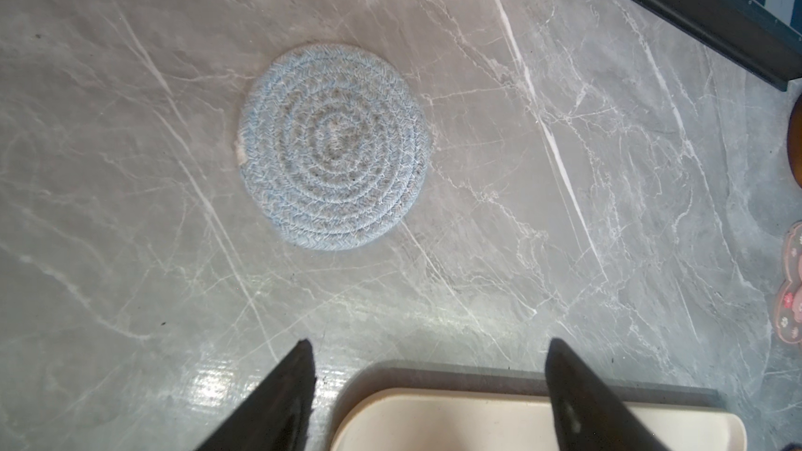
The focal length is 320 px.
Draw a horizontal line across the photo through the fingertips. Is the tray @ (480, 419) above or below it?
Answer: In the photo, the tray @ (480, 419) is below the fingertips.
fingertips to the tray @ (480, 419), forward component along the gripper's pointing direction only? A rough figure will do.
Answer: Only counting the approach direction, the tray @ (480, 419) is forward of the fingertip plane by 6 cm.
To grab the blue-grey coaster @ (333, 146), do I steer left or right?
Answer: For alignment with the blue-grey coaster @ (333, 146), the direction of travel is left.
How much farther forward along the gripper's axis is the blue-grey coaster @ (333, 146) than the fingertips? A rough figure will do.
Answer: Counting only the direction the gripper points, the blue-grey coaster @ (333, 146) is ahead of the jaw tips by 11 cm.
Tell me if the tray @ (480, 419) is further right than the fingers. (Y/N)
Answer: Y
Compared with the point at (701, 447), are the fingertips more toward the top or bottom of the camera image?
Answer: The fingertips are nearer the top of the camera image than the point at (701, 447).
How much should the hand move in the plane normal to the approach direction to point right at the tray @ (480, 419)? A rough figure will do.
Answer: The sideways and vertical offset from the gripper's axis to the tray @ (480, 419) is 4 cm to the right and 15 cm down.
